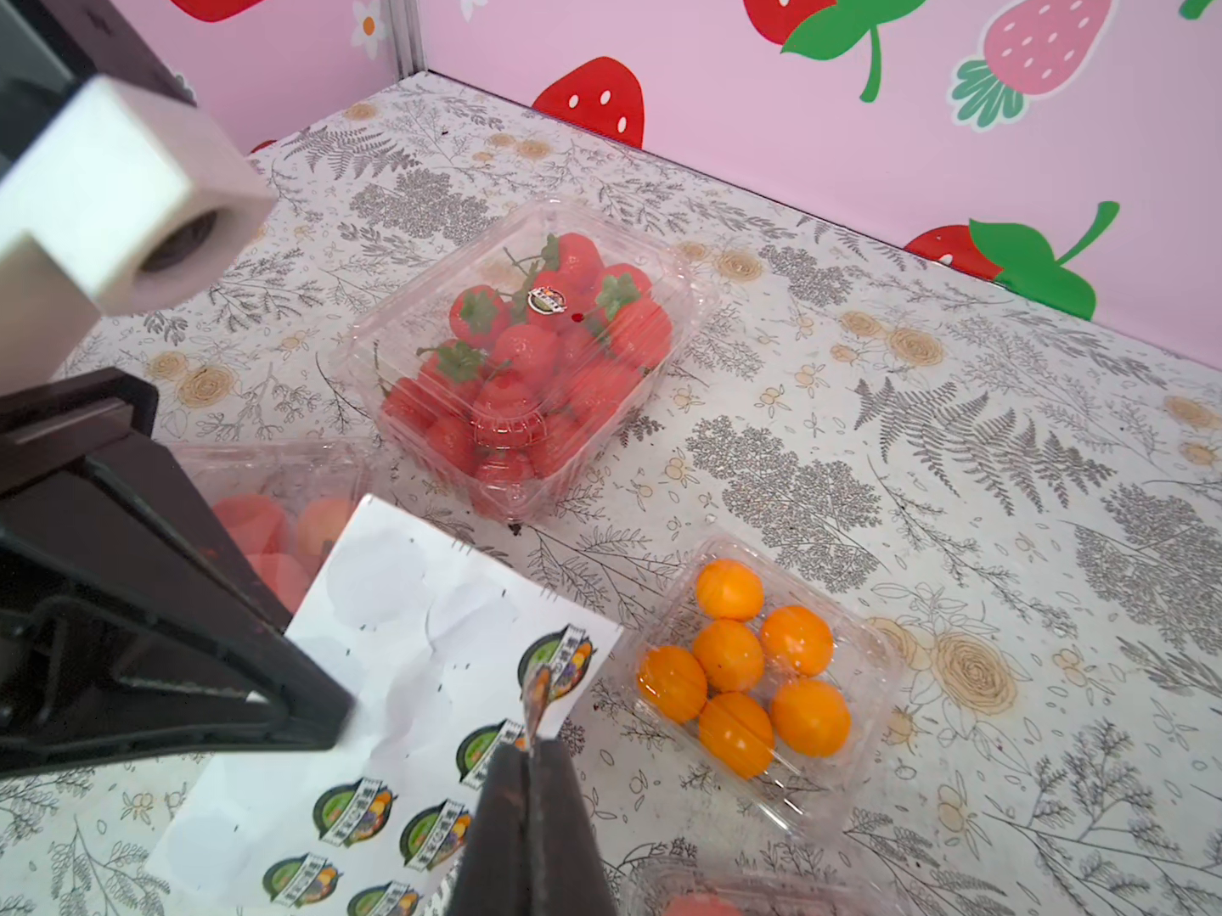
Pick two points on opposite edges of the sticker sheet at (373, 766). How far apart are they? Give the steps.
Physical span ≈ 10.0 cm
Edges: (288, 909), (496, 560)
Span in pixels = √((496 - 288)² + (909 - 560)²) = 406 px
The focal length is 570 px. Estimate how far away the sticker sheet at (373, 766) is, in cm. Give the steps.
Depth = focal length · physical span / span in pixels = 570 · 10.0 / 406 = 14.0 cm
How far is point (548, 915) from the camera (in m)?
0.06
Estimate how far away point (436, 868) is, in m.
0.16
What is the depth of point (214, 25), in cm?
58.8
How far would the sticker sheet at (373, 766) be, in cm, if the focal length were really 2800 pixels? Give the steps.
Depth = focal length · physical span / span in pixels = 2800 · 10.0 / 406 = 69.0 cm
